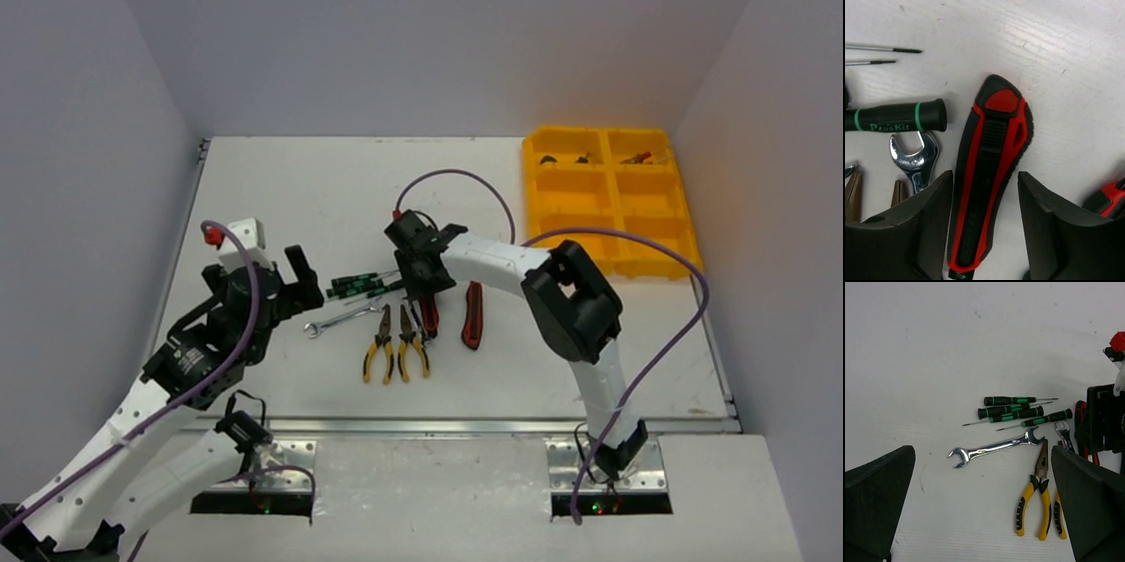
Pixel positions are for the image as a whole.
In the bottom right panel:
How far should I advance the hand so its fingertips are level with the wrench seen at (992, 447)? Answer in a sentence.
The approach-axis offset between the TCP and the wrench seen at (992, 447) is 13.2 centimetres.
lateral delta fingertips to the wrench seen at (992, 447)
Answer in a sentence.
The lateral offset of the wrench seen at (992, 447) from the gripper fingertips is 0.9 centimetres to the right.
